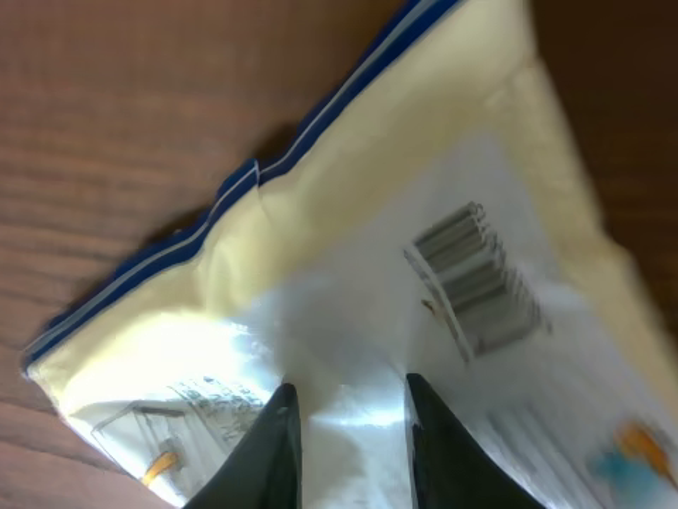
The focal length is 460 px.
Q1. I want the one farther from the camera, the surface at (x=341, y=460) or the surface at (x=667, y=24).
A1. the surface at (x=341, y=460)

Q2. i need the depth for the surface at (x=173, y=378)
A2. 0.126 m

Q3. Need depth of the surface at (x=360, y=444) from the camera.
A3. 0.126 m

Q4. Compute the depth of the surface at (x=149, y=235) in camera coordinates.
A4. 0.123 m

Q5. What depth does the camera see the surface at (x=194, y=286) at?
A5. 0.117 m

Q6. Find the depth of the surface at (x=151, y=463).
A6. 0.132 m

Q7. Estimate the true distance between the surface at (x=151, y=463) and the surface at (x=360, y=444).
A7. 0.061 m

